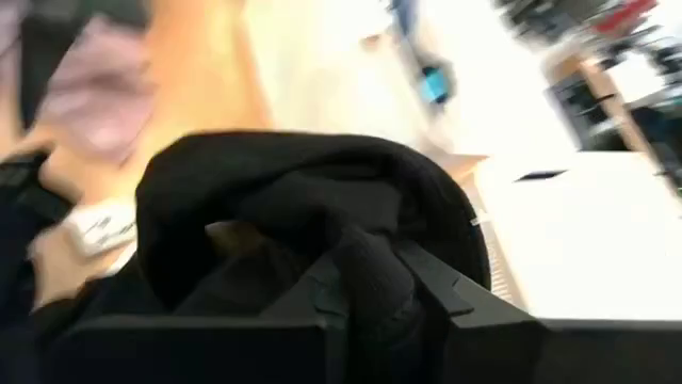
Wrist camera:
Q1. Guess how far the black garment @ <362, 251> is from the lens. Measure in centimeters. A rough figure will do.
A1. 7 centimetres or so.

